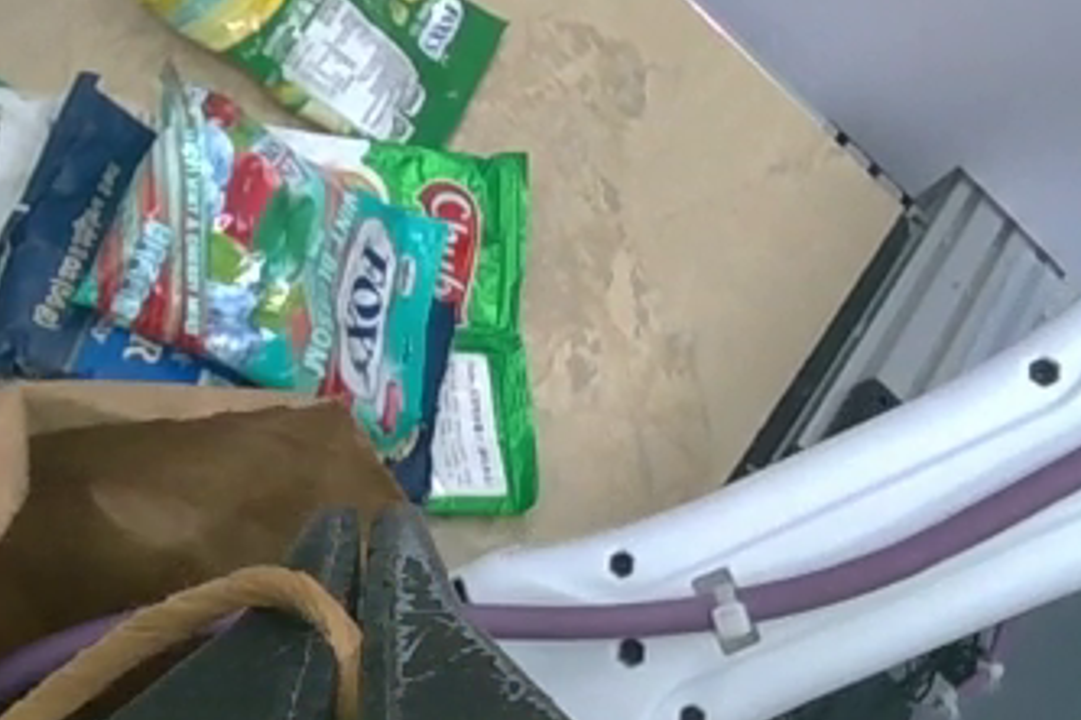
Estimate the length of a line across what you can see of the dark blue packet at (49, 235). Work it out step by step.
Physical size ≈ 3.6 cm
Opposite edges: (12, 221), (96, 254)
Size in the image = √((96 - 12)² + (254 - 221)²) = 90 px
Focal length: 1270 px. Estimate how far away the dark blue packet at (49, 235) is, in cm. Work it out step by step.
Depth = focal length · physical size / size in the image = 1270 · 3.6 / 90 = 50.8 cm
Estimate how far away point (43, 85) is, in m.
0.590
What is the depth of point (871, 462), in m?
0.258
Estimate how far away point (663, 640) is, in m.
0.263
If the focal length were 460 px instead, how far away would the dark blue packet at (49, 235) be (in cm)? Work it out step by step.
Depth = focal length · physical size / size in the image = 460 · 3.6 / 90 = 18.4 cm
